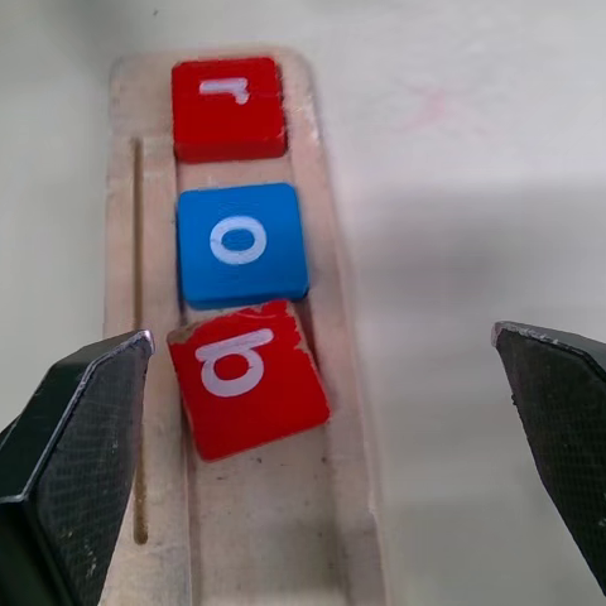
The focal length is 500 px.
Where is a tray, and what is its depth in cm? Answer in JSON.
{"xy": [349, 518], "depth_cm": 11.5}
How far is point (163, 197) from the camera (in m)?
0.140
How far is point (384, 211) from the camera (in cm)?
14.5
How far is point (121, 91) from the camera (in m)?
0.151
